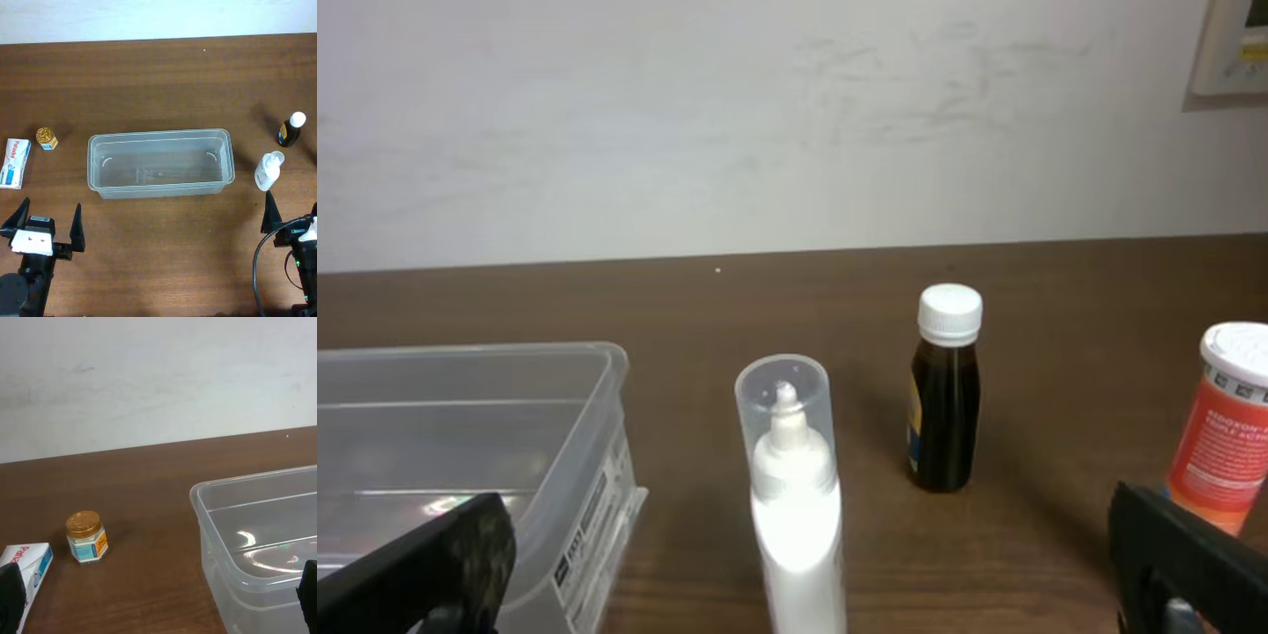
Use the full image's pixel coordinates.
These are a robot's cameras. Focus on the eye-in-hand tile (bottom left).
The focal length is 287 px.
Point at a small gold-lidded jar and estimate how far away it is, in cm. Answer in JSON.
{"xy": [86, 536], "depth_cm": 31.8}
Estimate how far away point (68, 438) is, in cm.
59.8
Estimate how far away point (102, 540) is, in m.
0.334
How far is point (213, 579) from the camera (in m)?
0.273
